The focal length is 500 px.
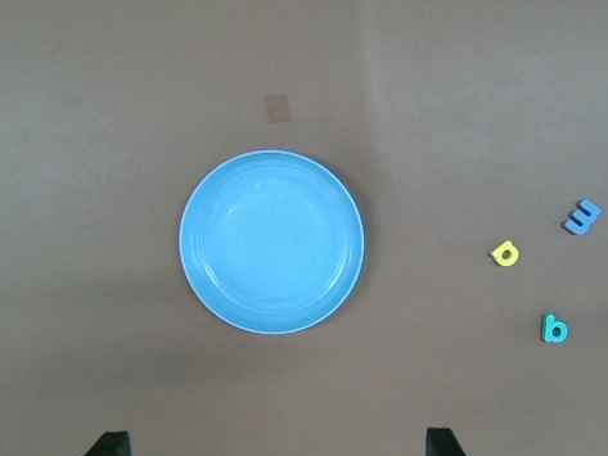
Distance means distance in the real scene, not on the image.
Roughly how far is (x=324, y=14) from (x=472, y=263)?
311 millimetres

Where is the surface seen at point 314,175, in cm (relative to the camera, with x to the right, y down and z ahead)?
(1.1, -5.6, 53.8)

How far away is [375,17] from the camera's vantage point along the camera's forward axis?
528 millimetres

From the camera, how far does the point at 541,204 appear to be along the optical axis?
0.539 metres

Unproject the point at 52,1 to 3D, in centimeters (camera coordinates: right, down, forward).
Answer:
(-26.7, -23.9, 54.0)

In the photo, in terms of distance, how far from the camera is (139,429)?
0.581m

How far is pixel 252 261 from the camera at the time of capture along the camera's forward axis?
55.4 centimetres

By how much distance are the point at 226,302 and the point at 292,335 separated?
0.084 m

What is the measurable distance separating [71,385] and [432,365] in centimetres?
42.2

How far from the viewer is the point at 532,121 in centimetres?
53.2

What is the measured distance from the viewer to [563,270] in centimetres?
54.5

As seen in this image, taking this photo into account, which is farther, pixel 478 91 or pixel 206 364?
pixel 206 364

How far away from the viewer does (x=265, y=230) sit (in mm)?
551

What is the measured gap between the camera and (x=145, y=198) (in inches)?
21.86

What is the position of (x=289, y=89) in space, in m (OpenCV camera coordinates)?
(-0.015, -0.147, 0.538)

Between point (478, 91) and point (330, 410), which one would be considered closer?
point (478, 91)

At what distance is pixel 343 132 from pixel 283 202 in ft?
0.325

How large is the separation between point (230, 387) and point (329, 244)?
203mm

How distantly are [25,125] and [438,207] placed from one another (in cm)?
46.2

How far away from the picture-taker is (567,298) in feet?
1.795
